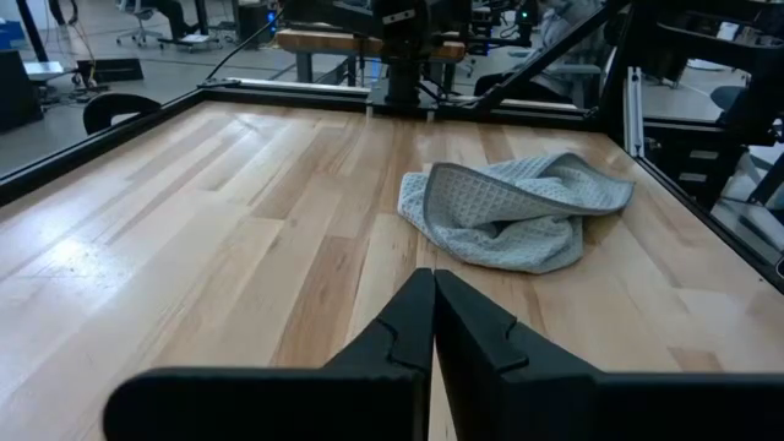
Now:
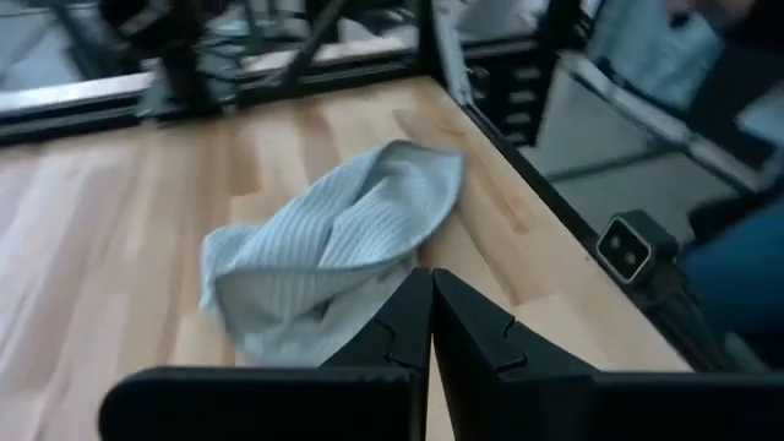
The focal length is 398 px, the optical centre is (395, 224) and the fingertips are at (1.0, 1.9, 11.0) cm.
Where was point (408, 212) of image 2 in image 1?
[578, 196]
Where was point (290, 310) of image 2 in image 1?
[474, 221]
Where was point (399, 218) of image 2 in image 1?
[573, 193]
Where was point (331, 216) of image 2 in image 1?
[513, 180]
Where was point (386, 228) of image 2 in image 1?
[561, 196]
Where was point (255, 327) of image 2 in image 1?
[442, 224]
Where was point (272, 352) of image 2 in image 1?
[453, 242]
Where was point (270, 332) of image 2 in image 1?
[454, 230]
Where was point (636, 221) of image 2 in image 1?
out of view
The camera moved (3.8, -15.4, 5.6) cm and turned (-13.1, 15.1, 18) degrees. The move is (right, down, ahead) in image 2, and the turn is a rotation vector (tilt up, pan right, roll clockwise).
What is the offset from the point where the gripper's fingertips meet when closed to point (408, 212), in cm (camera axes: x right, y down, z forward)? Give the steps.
Match in image 1: (578, 196)
Lens distortion: small
Without the rotation = (578, 196) rotated by (13.1, -15.1, -18) degrees = (439, 69)
Disparity in y = 69 − 212 = -143 px
Pixels from centre = 69 − 224 = -155 px
Depth = (focal length × move down − pixels from centre × move ahead) / disparity = (398 × (-15.4) − (-155) × 5.6) / (-143) = (-6129.2 − (-868)) / (-143) = -5261.2 / (-143) = 36.8 cm
Right of the camera = (x − centre x) × depth / focal length = (408 − 395) × 36.8 / 398 = 1.2 cm
Down from the camera = (y − centre y) × depth / focal length = (212 − 224) × 36.8 / 398 = -1.1 cm
From the fingertips = (right, down, depth) − fingertips = (1.2, -1.1, 36.8) − (1.0, 1.9, 11.0) = (0.2, -3.0, 25.8) cm
Between the fingers? no
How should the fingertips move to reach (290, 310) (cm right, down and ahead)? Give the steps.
Match in image 1: (474, 221)
Lens distortion: small
Without the rotation = (474, 221) rotated by (13.1, -15.1, -18) degrees = (351, 122)
Disparity in y = 122 − 310 = -188 px
Pixels from centre = 122 − 224 = -102 px
Depth = (focal length × move down − pixels from centre × move ahead) / disparity = (398 × (-15.4) − (-102) × 5.6) / (-188) = (-6129.2 − (-571.2)) / (-188) = -5558 / (-188) = 29.6 cm
Right of the camera = (x − centre x) × depth / focal length = (290 − 395) × 29.6 / 398 = -7.8 cm
Down from the camera = (y − centre y) × depth / focal length = (310 − 224) × 29.6 / 398 = 6.4 cm
From the fingertips = (right, down, depth) − fingertips = (-7.8, 6.4, 29.6) − (1.0, 1.9, 11.0) = (-8.8, 4.5, 18.6) cm
Between the fingers? no
